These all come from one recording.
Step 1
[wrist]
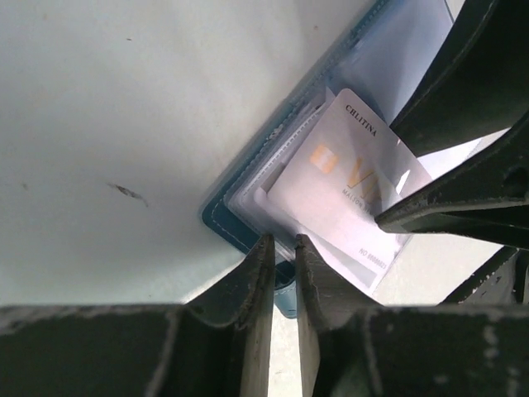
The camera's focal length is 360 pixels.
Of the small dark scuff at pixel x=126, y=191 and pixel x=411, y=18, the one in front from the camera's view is the small dark scuff at pixel x=126, y=191.
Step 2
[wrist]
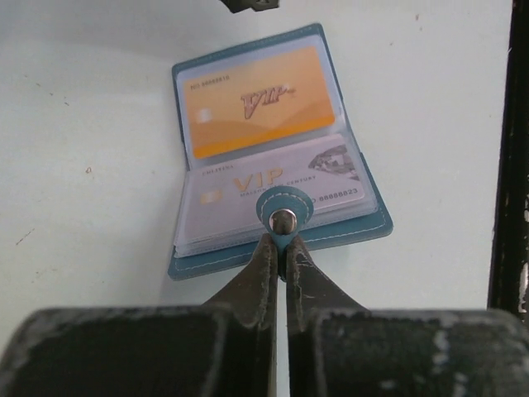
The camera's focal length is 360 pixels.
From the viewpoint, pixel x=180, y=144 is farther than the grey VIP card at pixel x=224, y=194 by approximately 0.051 meters.
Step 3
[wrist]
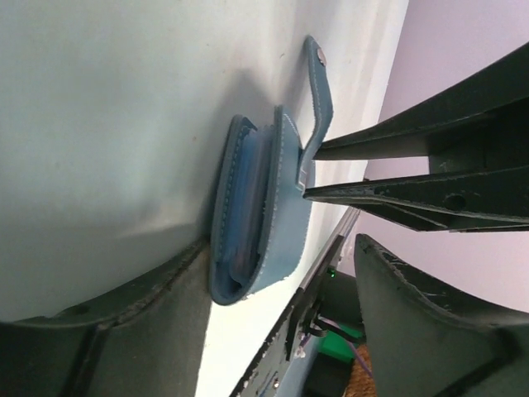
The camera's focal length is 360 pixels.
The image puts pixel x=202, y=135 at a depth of 0.125 meters.
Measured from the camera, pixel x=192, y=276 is 0.115 meters away.
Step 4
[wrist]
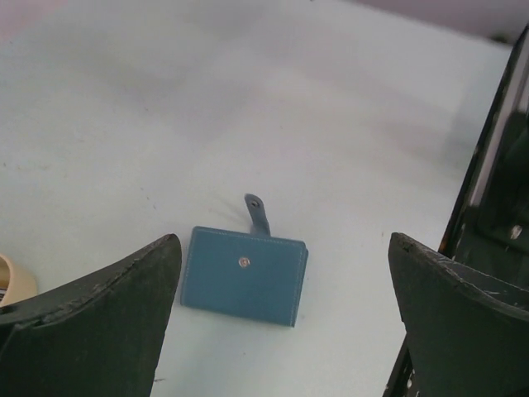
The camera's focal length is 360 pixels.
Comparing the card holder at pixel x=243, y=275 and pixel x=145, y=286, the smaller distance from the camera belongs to pixel x=145, y=286.
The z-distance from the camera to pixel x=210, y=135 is 0.450 meters.
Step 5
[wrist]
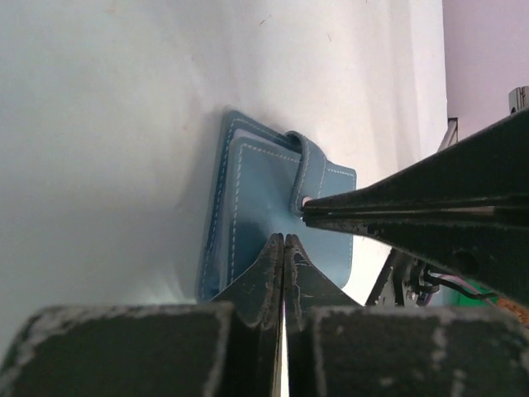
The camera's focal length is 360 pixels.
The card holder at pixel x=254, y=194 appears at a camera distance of 0.148 meters.
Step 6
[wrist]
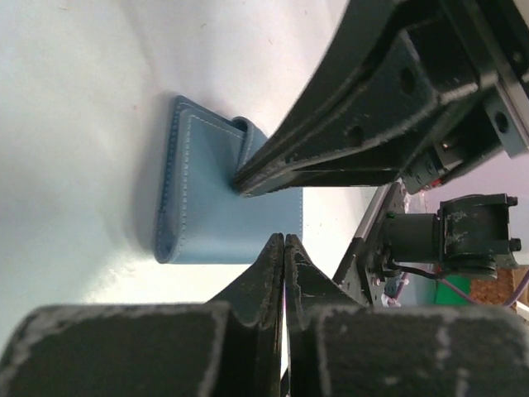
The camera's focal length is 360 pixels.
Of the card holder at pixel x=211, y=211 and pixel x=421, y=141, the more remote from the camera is the card holder at pixel x=211, y=211.
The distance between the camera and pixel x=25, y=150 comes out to 0.124 meters.
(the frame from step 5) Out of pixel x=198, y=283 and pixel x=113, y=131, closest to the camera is pixel x=113, y=131.
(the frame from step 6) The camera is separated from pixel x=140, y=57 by 0.163 meters.
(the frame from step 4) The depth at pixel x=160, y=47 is 0.556 meters.
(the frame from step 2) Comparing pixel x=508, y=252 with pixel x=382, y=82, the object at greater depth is pixel x=382, y=82.
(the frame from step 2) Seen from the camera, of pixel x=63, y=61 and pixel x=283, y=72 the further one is pixel x=63, y=61.
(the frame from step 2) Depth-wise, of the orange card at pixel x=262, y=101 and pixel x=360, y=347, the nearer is pixel x=360, y=347.
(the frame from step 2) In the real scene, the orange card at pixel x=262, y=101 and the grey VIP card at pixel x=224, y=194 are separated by 0.067 meters, point to point.
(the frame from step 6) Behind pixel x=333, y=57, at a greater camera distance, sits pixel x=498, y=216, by 0.229 meters.
